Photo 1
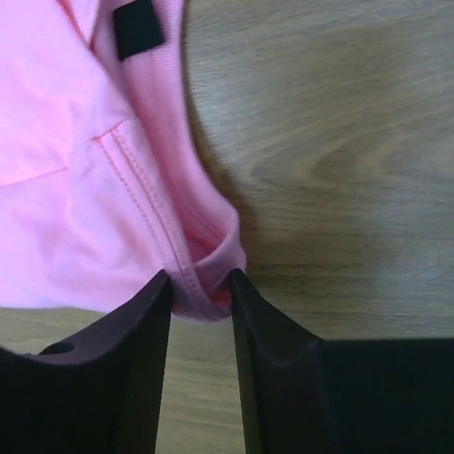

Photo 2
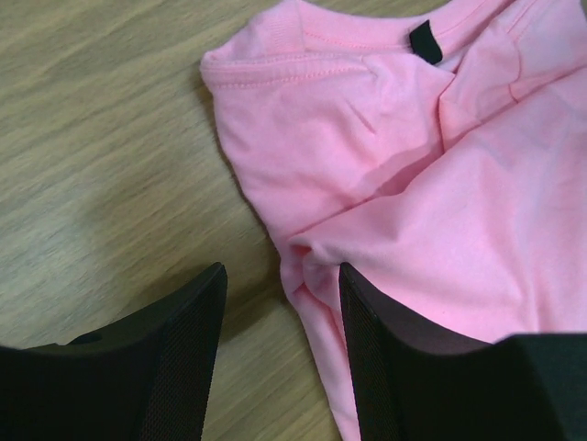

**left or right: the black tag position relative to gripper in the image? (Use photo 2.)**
Right.

